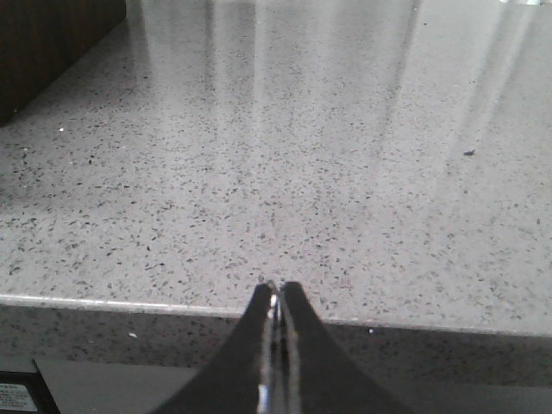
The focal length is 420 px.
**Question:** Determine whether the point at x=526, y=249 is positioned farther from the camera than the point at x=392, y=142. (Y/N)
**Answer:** N

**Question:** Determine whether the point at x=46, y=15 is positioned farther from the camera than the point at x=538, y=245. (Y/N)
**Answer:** Y

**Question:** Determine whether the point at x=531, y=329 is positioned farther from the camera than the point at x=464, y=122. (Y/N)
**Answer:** N

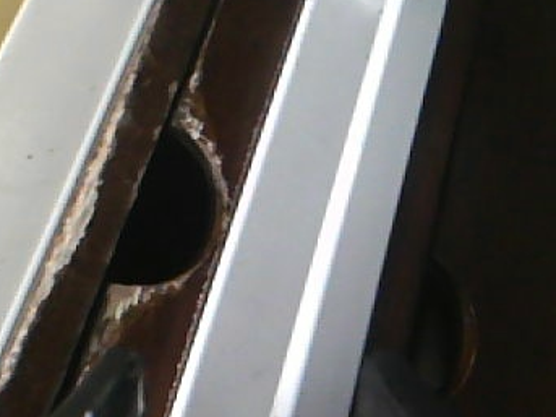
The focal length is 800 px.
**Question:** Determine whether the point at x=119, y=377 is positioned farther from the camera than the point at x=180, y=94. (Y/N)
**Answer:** N

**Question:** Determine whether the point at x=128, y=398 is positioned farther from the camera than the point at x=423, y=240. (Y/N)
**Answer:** N

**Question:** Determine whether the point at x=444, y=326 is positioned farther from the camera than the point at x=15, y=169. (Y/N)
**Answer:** Y

